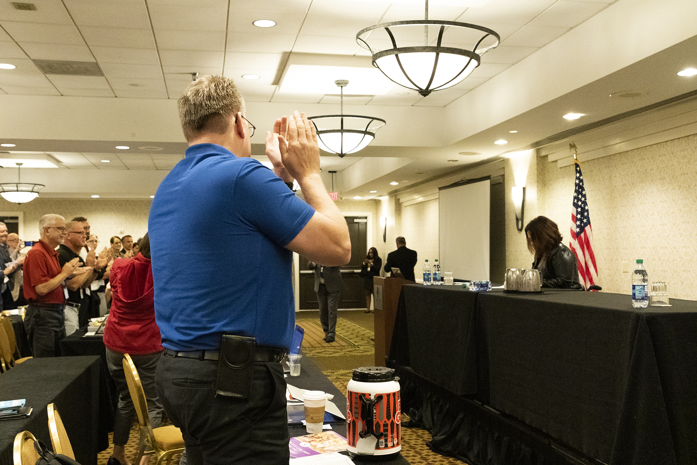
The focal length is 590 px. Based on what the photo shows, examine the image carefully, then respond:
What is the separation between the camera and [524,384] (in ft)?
10.1

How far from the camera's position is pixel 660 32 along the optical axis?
13.0ft

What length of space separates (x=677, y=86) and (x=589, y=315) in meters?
3.19

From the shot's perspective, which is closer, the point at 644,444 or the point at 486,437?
the point at 644,444

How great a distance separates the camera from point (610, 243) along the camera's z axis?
6324 mm

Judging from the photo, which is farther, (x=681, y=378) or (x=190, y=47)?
(x=190, y=47)

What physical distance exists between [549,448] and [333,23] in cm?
356

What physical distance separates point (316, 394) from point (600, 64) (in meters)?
3.81

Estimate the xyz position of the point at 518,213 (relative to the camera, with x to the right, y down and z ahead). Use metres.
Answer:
(2.25, -0.25, 7.81)

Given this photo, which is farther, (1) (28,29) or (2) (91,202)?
(2) (91,202)

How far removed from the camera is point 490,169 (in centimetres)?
881

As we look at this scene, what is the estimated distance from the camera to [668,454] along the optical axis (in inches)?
85.7

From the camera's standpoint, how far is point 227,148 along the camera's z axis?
49.0 inches

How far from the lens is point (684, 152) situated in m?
5.32

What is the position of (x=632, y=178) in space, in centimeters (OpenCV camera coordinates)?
(288, -54, 599)

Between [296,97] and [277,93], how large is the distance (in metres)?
0.27

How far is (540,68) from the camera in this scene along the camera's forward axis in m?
5.43

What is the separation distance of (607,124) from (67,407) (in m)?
5.62

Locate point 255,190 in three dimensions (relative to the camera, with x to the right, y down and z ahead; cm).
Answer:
(-17, -8, 108)

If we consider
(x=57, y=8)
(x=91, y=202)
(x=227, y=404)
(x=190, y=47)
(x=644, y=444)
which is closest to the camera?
(x=227, y=404)

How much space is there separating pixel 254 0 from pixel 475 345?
293 cm

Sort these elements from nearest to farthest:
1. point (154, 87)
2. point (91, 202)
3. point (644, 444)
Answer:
point (644, 444) → point (154, 87) → point (91, 202)

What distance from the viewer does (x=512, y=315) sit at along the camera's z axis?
3209mm
